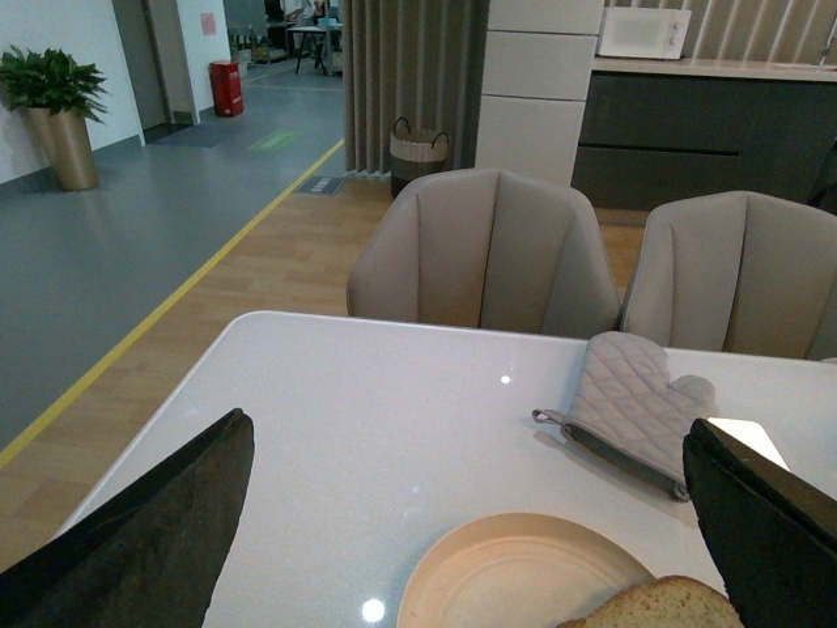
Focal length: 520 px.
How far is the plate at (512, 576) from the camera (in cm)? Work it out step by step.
Real size ≈ 19.3 cm
Opposite edges: (413, 570), (648, 570)
Size in the image = 648 - 413 = 235 px
Depth = focal length * real size / size in the image = 520 * 19.3 / 235 = 42.7 cm
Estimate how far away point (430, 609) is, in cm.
41.4
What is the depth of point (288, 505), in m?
0.515
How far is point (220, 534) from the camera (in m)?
0.088
